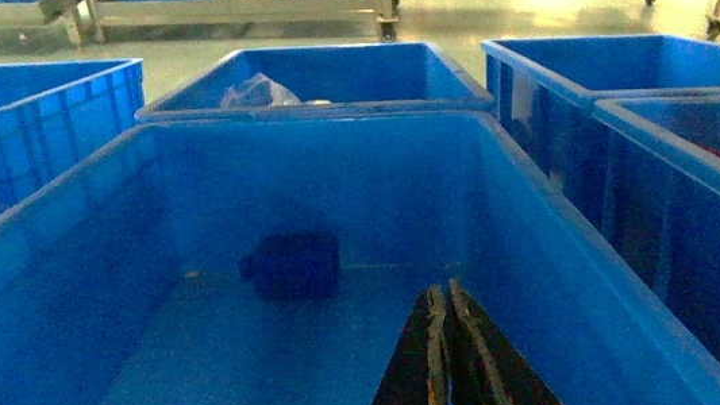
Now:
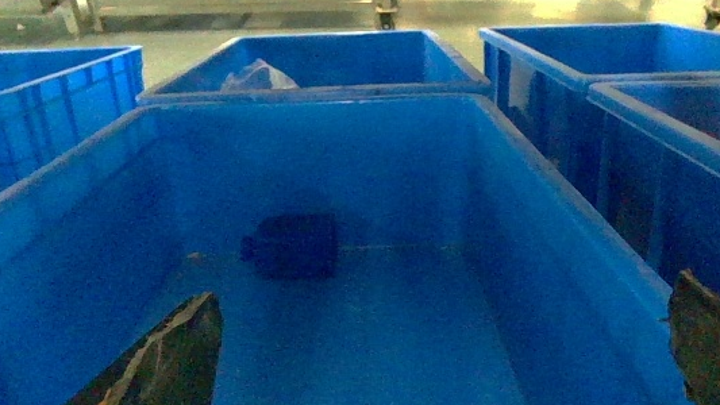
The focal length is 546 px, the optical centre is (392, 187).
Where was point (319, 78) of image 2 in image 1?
[320, 93]
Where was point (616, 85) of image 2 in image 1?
[621, 102]
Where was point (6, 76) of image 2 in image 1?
[6, 90]
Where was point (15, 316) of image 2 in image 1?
[6, 347]
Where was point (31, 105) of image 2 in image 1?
[30, 122]
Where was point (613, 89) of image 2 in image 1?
[618, 106]
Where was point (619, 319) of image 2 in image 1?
[631, 360]
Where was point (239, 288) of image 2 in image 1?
[238, 309]
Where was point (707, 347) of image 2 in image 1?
on the gripper
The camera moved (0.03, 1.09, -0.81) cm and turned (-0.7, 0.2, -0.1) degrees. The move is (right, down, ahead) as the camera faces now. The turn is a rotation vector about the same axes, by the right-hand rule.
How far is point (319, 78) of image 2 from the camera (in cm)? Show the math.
Same point in image 1: (320, 93)
Lens distortion: small
With the camera's turn undone = (320, 93) rotated by (0.7, -0.2, 0.1) degrees = (318, 86)
Disparity in y = 86 − 78 = 8 px, too small to triangulate
Depth ≈ 96.6 cm
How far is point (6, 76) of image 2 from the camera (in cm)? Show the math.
Same point in image 1: (6, 90)
Lens distortion: small
With the camera's turn undone = (6, 90) rotated by (0.7, -0.2, 0.1) degrees = (2, 82)
Disparity in y = 82 − 76 = 6 px, too small to triangulate
Depth ≈ 93.8 cm
